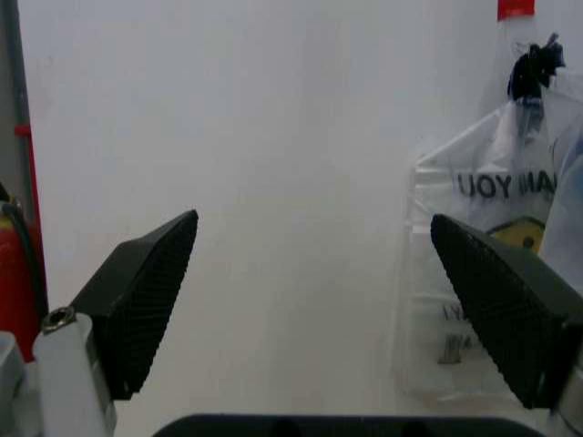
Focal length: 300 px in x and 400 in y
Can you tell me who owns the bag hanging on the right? No, I can't tell who owns the bag from this photo.
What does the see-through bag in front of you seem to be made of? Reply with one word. Plastic
Which is closest to the camera between pixel <319, 96> and pixel <216, 336>? Pixel <319, 96>.
Need depth of the wall seen at <291, 137> from the camera. In cm, please. 50.1 cm.
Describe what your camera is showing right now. I'm facing a plain, pale surface with my two dark, ridged gripper fingers reaching in from the left and right. On the right hangs a translucent bag with mirrored lettering and a bit of yellow printing, tied at the top with something dark. At the left edge there is part of a red, rounded object with a dark hose or cable beside it.
